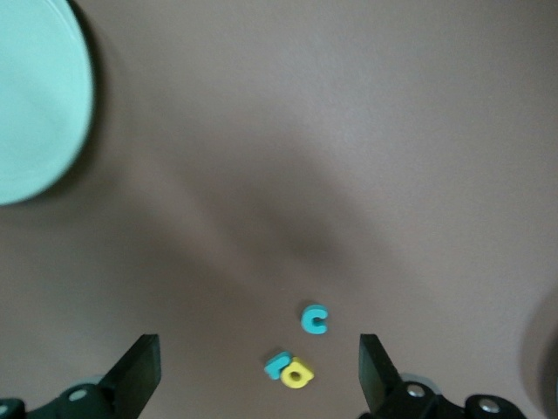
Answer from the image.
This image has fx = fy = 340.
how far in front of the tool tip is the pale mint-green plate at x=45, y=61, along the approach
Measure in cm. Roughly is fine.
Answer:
~11 centimeters
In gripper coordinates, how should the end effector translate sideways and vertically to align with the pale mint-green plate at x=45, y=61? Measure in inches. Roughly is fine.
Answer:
Left: 7 inches, up: 7 inches
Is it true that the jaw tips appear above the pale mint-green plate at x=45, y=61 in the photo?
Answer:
No
